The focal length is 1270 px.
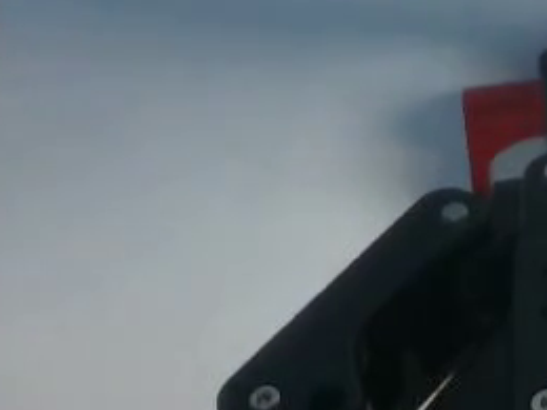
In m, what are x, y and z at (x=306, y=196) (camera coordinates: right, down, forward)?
(0.008, -0.002, 0.318)

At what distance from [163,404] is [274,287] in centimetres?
8.9

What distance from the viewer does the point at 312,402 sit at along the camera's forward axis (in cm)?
16.5

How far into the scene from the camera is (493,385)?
149 millimetres

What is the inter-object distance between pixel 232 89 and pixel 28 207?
0.070 metres

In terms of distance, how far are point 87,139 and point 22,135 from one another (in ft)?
0.047

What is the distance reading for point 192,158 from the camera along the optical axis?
0.305 meters

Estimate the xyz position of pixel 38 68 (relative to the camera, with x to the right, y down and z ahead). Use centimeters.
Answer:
(-4.9, -2.8, 28.0)

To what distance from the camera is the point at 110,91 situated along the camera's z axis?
0.285 metres

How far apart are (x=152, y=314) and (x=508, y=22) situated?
15.2cm

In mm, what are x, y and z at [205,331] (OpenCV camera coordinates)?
(-20, 37, 378)

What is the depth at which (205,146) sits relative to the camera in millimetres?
301

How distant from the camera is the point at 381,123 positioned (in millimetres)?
292

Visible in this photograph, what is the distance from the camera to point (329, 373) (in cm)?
16.6

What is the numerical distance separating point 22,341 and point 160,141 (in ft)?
0.365

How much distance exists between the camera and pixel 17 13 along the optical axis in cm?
26.6

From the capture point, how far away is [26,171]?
1.019 ft
